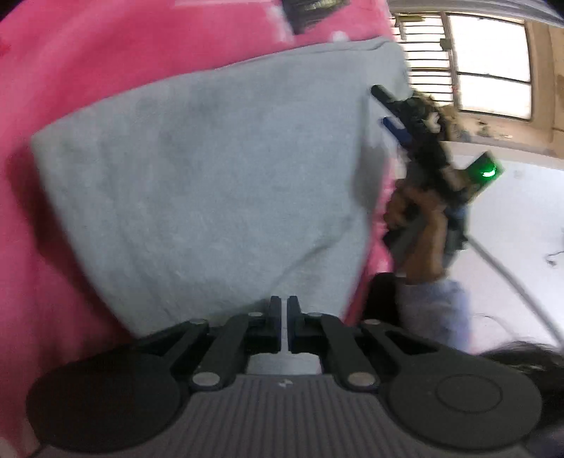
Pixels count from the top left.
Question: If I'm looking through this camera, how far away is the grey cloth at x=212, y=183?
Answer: It's about 108 millimetres away.

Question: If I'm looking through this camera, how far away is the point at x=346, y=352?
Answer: It's about 73 millimetres away.

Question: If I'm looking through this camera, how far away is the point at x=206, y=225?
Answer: It's about 108 millimetres away.

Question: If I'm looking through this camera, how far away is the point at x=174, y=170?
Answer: It's about 95 millimetres away.

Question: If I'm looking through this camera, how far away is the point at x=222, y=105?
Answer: It's about 105 millimetres away.

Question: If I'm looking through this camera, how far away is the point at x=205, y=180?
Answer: It's about 106 millimetres away.

